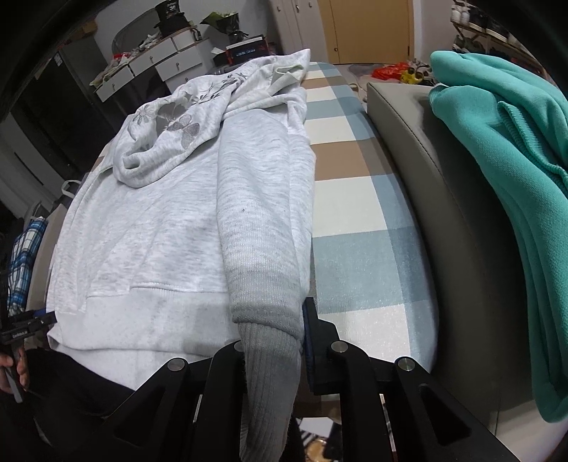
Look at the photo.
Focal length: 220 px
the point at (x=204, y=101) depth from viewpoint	292 mm
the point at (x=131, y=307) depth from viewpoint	156 mm
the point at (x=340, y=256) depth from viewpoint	165 mm
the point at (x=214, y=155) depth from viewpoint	250 mm
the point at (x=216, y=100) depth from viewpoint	272 mm
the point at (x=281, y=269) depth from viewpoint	116 mm
